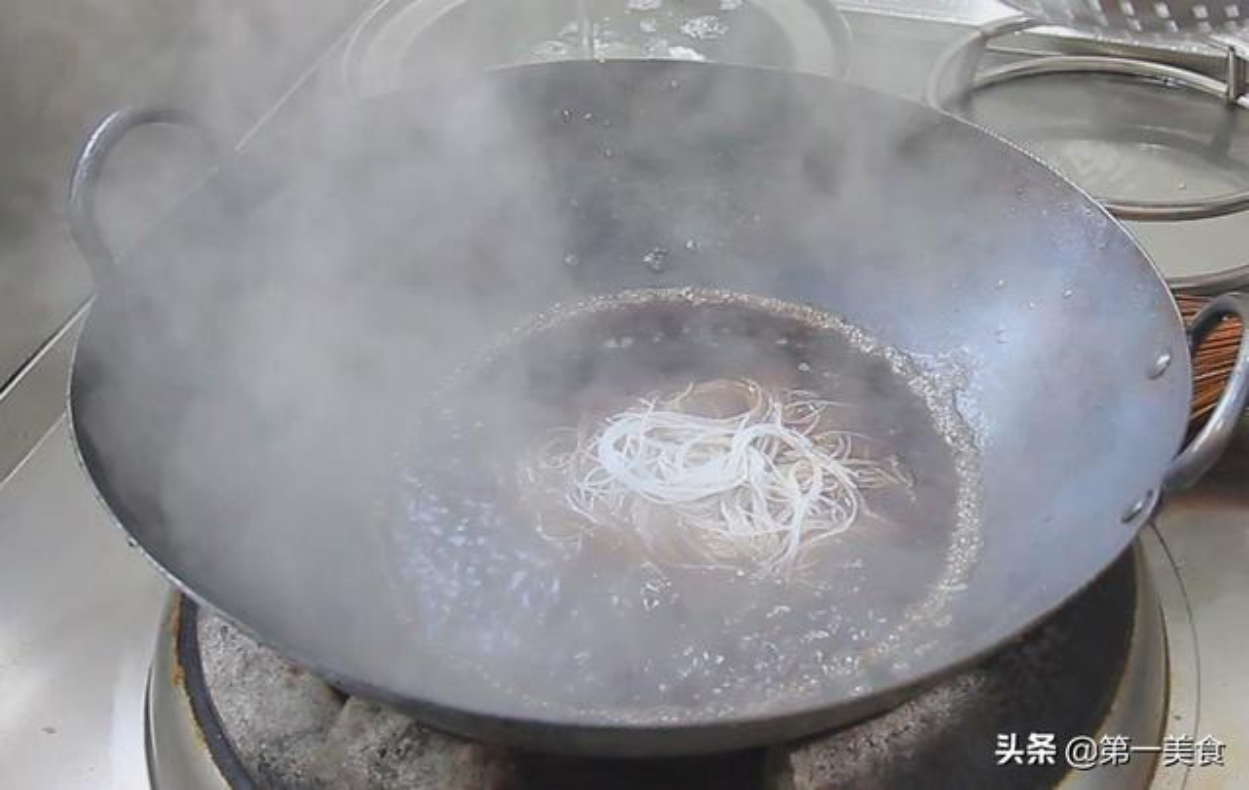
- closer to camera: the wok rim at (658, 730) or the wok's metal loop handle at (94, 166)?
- The wok rim.
